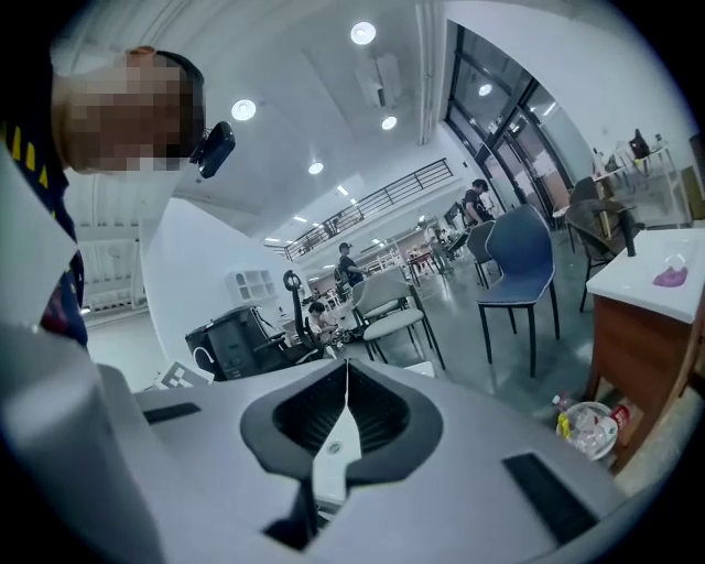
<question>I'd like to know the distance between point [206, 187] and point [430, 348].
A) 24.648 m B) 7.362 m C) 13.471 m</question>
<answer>B</answer>
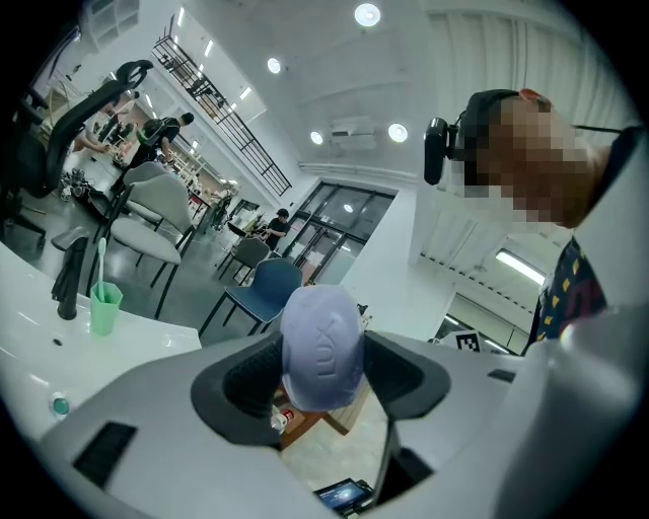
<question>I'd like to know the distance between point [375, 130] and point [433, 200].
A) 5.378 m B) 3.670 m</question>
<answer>B</answer>
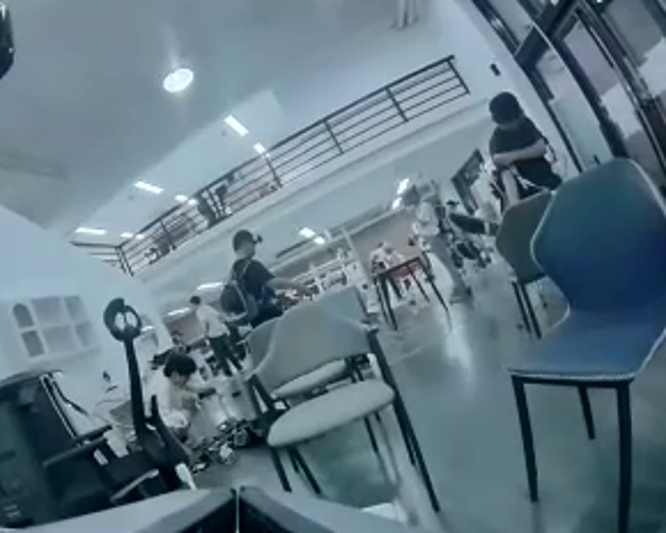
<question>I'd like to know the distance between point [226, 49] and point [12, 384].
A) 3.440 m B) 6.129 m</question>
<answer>B</answer>
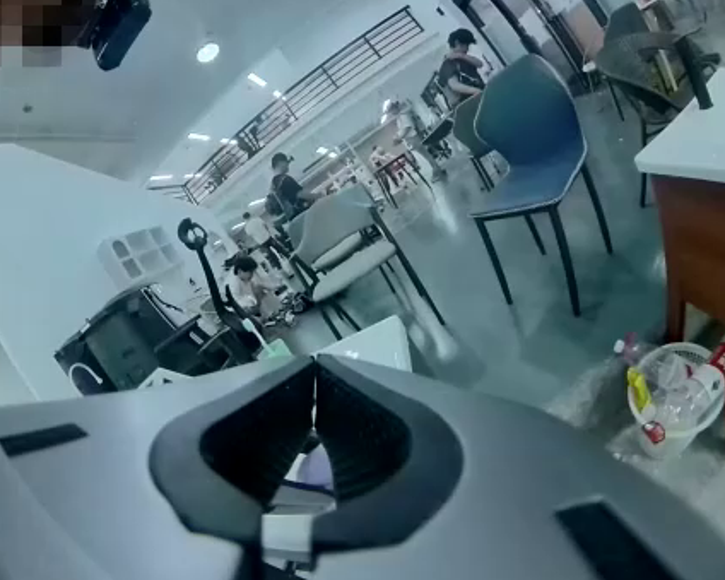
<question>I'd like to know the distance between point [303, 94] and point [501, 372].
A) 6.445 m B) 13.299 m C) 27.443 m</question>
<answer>A</answer>
